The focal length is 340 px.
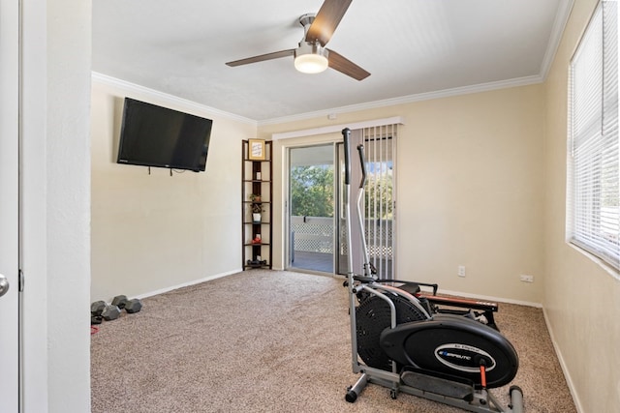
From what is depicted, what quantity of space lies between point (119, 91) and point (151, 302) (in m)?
2.29

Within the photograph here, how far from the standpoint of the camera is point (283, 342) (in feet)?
8.67

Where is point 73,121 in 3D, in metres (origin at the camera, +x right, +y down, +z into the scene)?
(-0.75, -0.27, 1.07)

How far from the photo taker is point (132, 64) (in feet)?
10.3

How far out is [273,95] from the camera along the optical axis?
406cm

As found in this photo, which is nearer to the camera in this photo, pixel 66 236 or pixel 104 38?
pixel 66 236

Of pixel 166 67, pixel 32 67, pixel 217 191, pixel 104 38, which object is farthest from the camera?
pixel 217 191

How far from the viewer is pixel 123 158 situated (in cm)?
352

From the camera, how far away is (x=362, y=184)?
7.43ft

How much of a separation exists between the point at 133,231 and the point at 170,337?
1.52 metres

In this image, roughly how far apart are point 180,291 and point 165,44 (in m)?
2.72

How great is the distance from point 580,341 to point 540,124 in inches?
97.6

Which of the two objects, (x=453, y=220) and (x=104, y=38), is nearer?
(x=104, y=38)

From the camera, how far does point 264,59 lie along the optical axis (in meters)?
2.55

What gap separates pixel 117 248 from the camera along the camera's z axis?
3.61 meters

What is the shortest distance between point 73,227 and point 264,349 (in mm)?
1819

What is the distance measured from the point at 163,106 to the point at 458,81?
3330mm

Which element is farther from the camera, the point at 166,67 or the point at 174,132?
the point at 174,132

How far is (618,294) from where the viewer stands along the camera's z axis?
122 centimetres

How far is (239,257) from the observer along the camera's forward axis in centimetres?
519

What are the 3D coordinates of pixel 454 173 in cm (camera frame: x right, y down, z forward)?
(167, -38, 389)

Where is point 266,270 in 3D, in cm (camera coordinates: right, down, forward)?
(-67, 99, 523)

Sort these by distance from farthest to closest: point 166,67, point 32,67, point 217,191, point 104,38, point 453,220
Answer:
1. point 217,191
2. point 453,220
3. point 166,67
4. point 104,38
5. point 32,67
